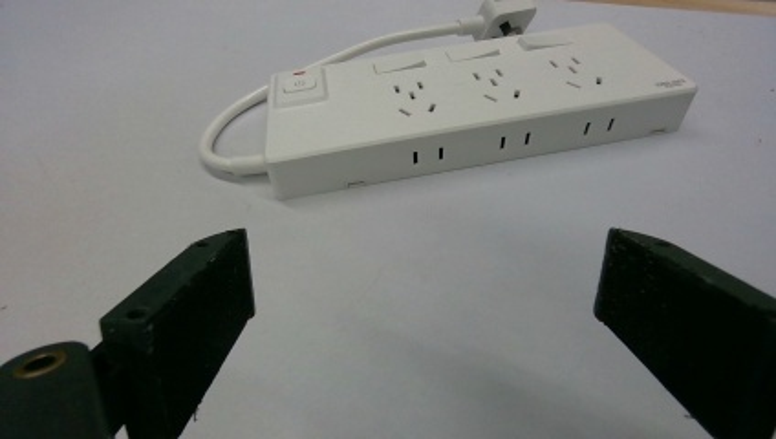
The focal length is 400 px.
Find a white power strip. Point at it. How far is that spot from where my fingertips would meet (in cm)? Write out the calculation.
Where the fingertips would meet: pixel (418, 242), depth ≈ 11.2 cm
White power strip: pixel (434, 110), depth ≈ 19.6 cm
Forward = object depth - fingertip depth = 19.6 - 11.2 = 8.4 cm
Right of the fingertips ≈ 1.4 cm
Down from the fingertips ≈ -6.0 cm
Total distance = √(forward² + right² + down²) = √(8.4² + 1.4² + (-6.0)²) = 10.4 cm
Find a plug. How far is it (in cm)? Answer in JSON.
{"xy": [506, 26], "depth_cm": 26.4}
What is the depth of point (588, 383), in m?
0.127
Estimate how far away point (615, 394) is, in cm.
12.4
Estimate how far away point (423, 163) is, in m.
0.196
